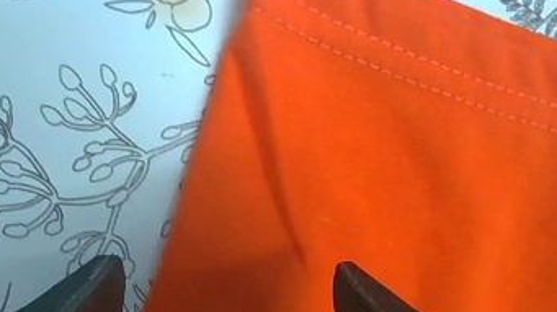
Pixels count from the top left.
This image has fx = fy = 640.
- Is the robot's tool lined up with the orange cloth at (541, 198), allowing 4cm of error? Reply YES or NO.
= NO
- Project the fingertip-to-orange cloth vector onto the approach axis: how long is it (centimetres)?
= 3.1
